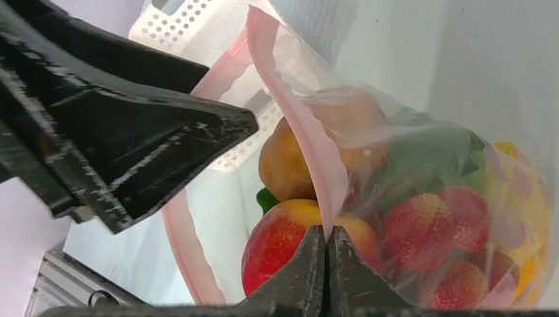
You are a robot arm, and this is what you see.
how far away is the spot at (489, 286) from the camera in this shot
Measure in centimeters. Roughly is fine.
The spot at (489, 286) appears at a camera distance of 23 cm.

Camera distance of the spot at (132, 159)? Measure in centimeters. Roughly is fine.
In camera coordinates, the spot at (132, 159) has a depth of 19 cm.

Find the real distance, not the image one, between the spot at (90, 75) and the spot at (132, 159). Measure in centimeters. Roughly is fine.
The direct distance between the spot at (90, 75) and the spot at (132, 159) works out to 4 cm.

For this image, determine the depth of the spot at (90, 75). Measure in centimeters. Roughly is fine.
From where the picture was taken, the spot at (90, 75) is about 17 cm away.

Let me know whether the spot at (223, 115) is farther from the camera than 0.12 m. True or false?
true

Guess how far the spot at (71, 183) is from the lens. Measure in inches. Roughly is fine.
Along the camera's viewing axis, the spot at (71, 183) is 7 in out.

